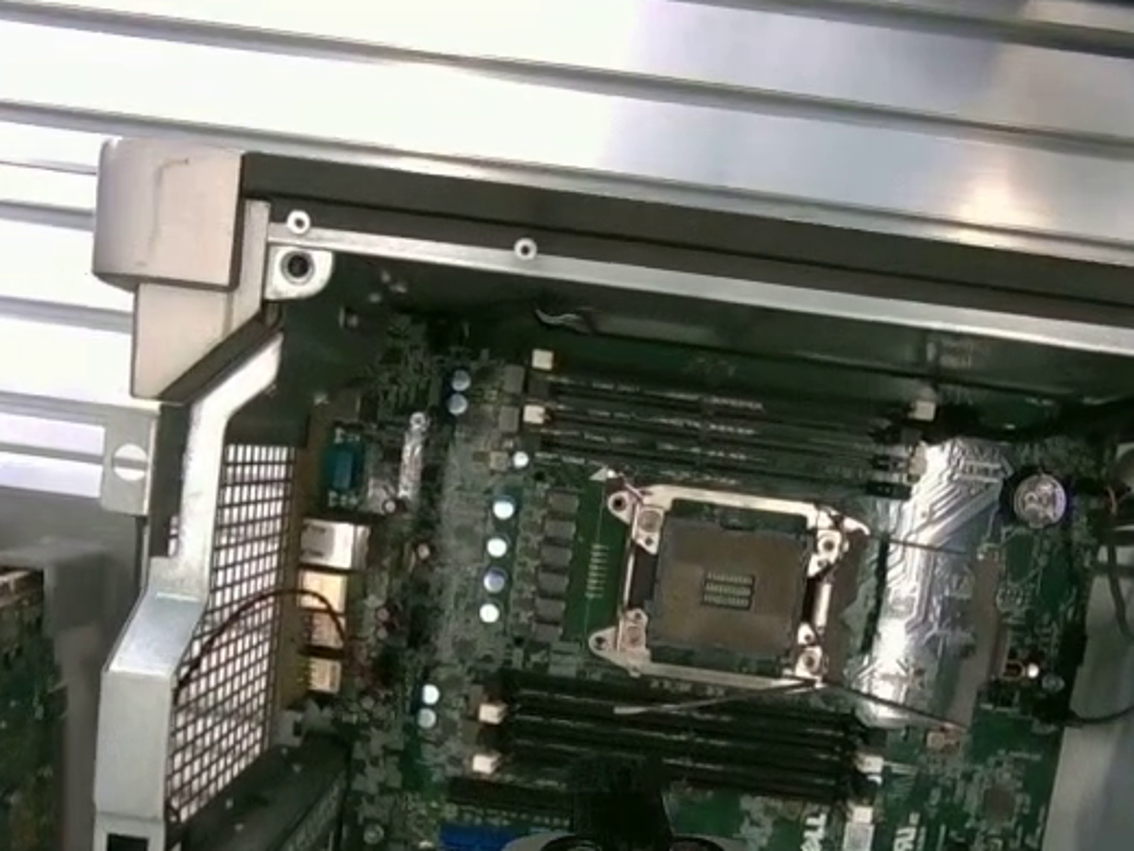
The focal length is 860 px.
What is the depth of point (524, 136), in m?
0.35
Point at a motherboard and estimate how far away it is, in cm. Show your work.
Location: (703, 566)
Edge pixels: (301, 580), (1083, 631)
Span in the image = √((1083 − 301)² + (631 − 580)²) = 784 px
Real span ≈ 30.4 cm
Distance = focal length × real span / span in the image = 860 × 30.4 / 784 = 33.3 cm
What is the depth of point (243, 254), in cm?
18.9
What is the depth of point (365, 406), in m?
0.33
